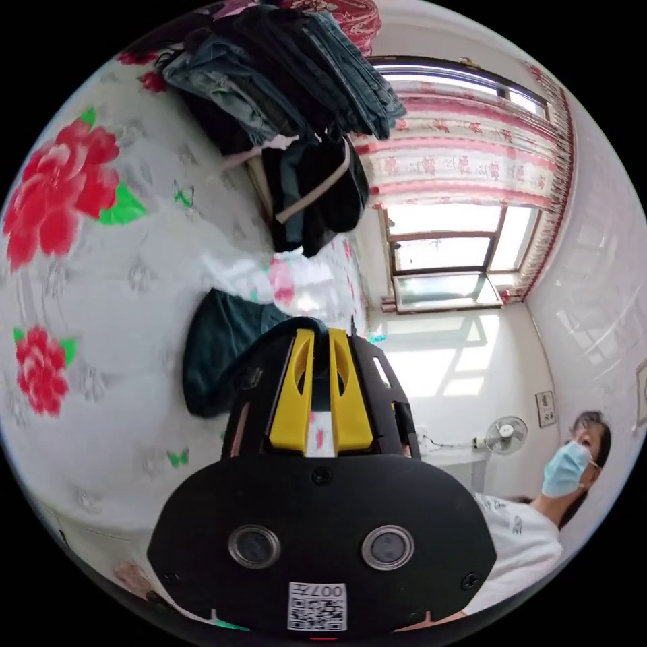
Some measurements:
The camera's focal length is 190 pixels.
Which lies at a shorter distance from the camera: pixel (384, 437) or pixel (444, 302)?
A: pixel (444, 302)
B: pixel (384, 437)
B
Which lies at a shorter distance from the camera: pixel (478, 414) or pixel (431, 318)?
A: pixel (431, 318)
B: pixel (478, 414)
B
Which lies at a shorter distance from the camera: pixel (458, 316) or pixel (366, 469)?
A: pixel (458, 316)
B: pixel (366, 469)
B
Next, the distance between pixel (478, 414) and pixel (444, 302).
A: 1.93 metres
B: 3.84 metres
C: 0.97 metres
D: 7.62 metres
A
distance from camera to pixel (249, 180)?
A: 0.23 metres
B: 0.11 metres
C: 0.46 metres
C
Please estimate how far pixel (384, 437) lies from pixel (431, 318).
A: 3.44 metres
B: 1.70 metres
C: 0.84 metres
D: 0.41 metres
A
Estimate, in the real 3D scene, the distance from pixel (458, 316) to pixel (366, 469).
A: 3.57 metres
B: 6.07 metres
A
